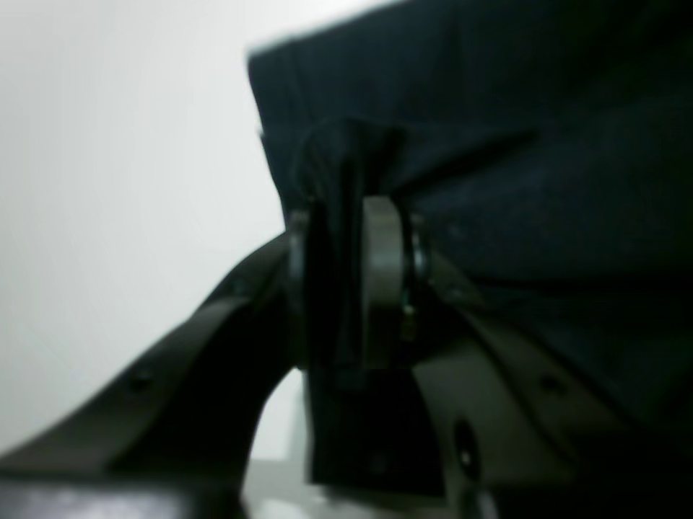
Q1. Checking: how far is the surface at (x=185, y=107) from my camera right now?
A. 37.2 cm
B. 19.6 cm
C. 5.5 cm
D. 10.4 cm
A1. B

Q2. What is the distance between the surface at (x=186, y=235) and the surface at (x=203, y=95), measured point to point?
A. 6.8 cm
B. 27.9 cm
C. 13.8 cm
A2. A

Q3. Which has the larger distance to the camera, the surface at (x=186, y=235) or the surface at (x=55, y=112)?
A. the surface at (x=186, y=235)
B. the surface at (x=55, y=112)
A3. B

